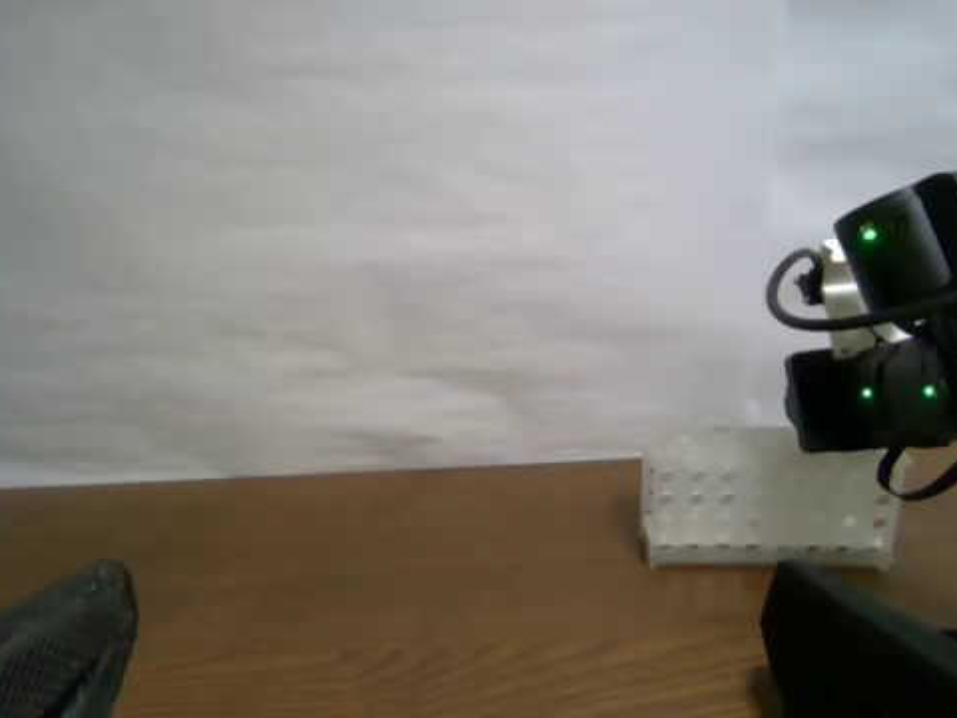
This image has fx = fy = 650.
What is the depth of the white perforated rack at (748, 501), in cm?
50.2
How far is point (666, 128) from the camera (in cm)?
58.9
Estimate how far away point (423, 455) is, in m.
0.692
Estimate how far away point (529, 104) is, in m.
0.586
